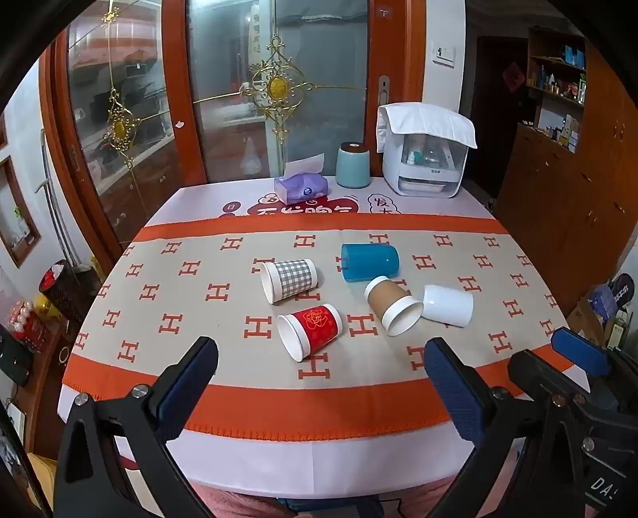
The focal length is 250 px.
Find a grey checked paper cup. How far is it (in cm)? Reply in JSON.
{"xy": [289, 279], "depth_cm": 39.9}
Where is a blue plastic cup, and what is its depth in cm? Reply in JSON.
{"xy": [370, 263], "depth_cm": 43.8}
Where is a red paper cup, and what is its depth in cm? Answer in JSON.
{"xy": [311, 331], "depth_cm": 32.3}
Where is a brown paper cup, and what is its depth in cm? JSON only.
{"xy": [393, 305], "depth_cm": 34.9}
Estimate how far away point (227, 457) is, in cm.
23.7
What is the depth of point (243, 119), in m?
0.70
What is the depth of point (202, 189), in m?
0.79
